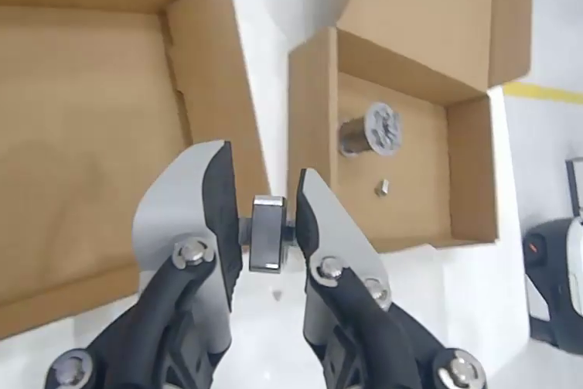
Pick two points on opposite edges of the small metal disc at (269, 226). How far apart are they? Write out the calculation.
Real span ≈ 2.6 cm
Edges: (266, 272), (271, 196)
Span in pixels = sqrt((271 - 266)^2 + (272 - 196)^2) = 76 px
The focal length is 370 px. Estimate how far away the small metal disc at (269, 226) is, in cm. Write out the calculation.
Depth = focal length * real span / span in pixels = 370 * 2.6 / 76 = 12.7 cm
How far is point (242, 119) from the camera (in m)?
0.289
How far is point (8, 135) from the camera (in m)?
0.258
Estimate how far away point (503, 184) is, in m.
0.666
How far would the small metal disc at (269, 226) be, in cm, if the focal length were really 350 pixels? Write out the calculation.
Depth = focal length * real span / span in pixels = 350 * 2.6 / 76 = 12.0 cm
